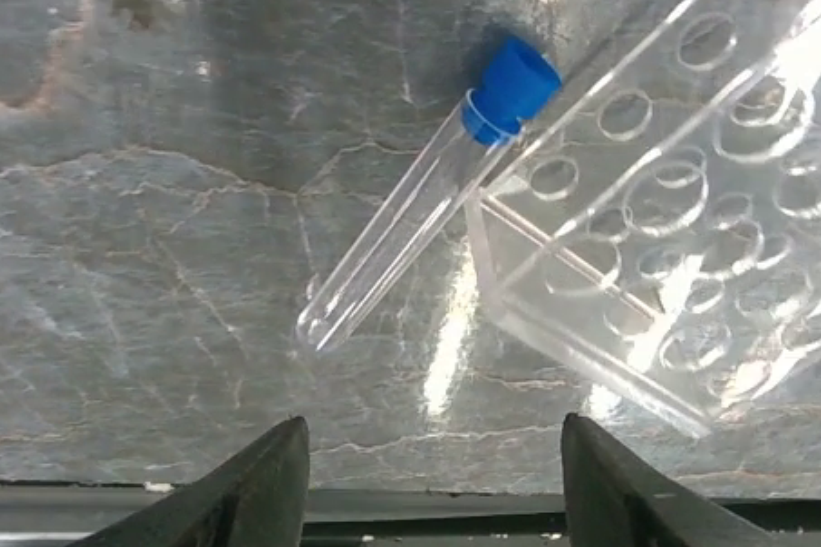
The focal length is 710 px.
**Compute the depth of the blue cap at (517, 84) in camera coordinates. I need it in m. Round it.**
0.13m

